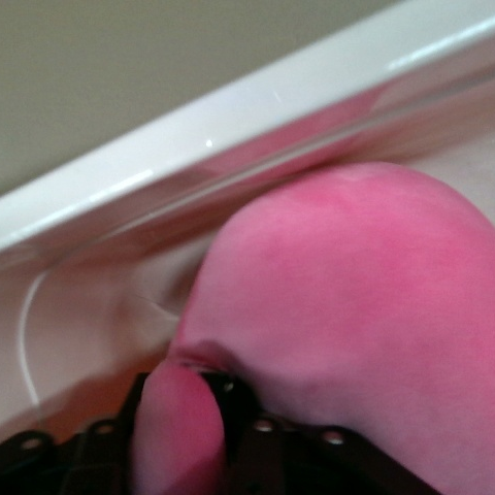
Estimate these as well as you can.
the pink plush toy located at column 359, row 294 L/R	Right
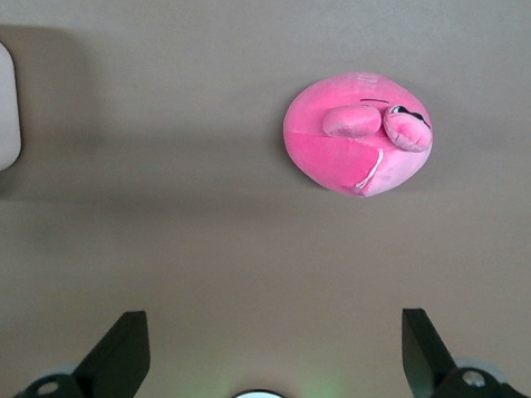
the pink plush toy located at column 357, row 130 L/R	Right
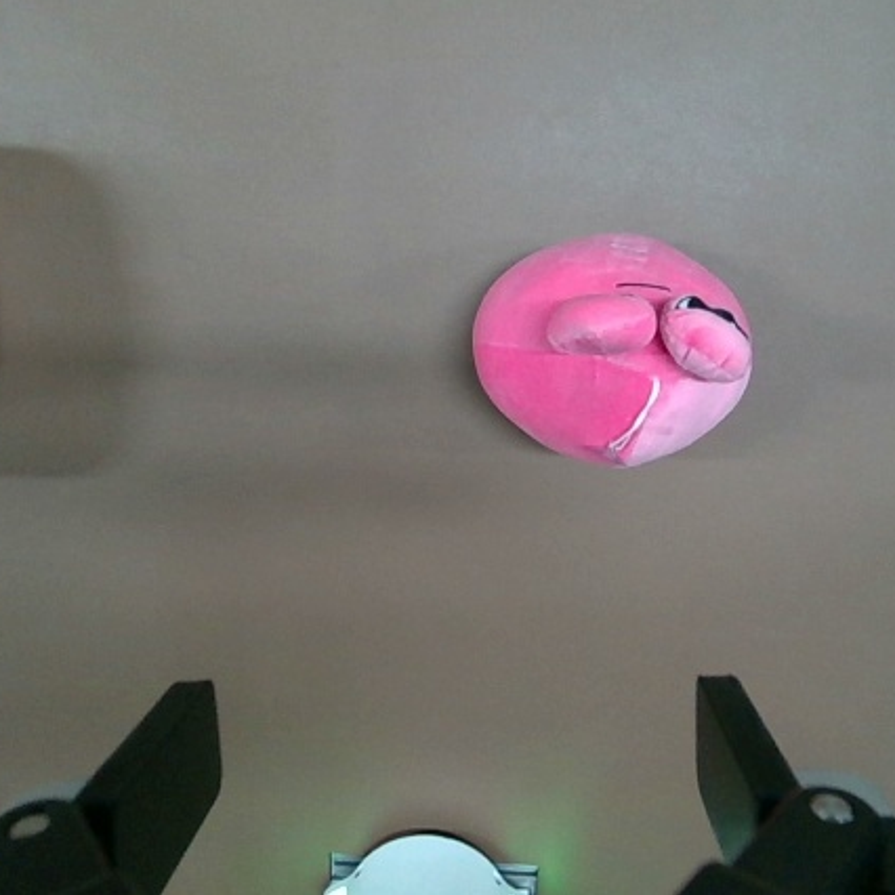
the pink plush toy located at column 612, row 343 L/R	Right
